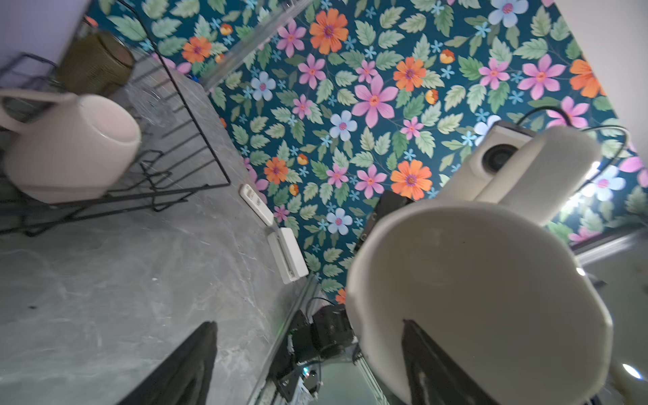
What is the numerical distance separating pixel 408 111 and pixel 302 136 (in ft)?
1.11

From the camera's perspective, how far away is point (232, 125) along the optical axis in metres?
0.82

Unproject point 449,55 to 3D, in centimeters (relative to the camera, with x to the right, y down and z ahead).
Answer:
(39.7, -40.1, 64.5)

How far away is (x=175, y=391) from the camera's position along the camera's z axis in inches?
2.57

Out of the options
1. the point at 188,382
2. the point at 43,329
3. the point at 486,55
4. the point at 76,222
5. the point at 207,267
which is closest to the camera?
the point at 188,382

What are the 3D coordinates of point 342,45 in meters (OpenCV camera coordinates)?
(0.098, -0.463, 0.702)

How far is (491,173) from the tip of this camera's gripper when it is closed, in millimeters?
181

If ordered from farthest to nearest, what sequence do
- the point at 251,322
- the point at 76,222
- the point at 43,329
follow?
the point at 251,322 > the point at 76,222 > the point at 43,329

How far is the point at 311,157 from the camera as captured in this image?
30.40 inches

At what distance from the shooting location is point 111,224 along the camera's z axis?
309mm

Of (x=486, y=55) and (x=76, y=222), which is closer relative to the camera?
(x=76, y=222)

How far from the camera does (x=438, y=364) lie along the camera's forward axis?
2.98 inches

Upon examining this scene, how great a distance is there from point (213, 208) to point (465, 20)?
0.82 m

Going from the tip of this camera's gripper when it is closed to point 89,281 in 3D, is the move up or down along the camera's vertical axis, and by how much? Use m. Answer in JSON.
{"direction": "down", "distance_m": 0.032}

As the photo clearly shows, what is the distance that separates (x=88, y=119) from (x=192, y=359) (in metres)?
0.25

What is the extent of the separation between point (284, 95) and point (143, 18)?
0.39m

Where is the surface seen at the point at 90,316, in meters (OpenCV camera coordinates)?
(-0.242, 0.114, 0.247)

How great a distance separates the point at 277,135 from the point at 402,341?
29.91 inches

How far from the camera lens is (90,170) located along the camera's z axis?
22.8 centimetres

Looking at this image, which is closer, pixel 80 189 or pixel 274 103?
pixel 80 189

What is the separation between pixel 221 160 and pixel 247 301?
36.9 centimetres

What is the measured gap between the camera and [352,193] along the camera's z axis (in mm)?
759

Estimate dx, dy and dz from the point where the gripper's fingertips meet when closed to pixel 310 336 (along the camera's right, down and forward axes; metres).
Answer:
(-0.001, 0.215, 0.395)

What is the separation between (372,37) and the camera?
0.68 metres

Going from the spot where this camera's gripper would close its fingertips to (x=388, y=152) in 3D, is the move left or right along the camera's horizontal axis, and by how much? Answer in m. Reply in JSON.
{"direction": "right", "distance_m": 0.245}

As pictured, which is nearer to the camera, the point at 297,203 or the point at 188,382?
the point at 188,382

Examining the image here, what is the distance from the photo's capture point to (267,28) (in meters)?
0.72
